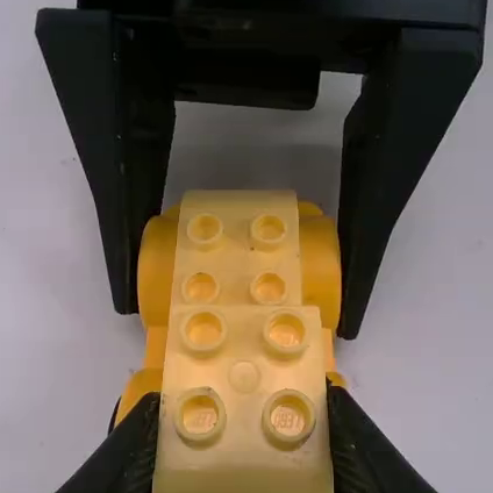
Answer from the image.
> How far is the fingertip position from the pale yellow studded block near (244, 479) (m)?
0.015 m
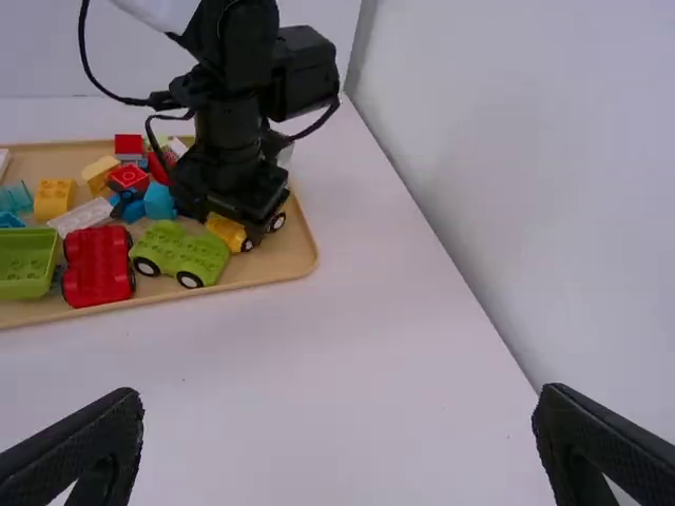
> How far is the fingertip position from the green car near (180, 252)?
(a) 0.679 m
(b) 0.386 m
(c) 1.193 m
(b)
